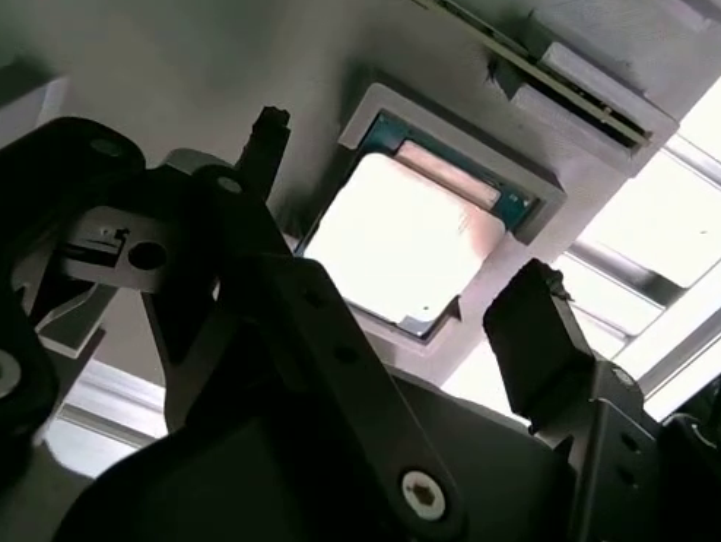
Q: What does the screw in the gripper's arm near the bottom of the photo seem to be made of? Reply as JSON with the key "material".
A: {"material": "metal"}
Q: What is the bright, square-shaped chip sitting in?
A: A grey rectangular frame
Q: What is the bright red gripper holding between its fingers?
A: The gripper is black, not red, and nothing is visibly held.
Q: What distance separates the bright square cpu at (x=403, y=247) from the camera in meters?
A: Approximately 0.15 m
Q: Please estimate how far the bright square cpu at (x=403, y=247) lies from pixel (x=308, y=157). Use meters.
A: Approximately 0.04 m
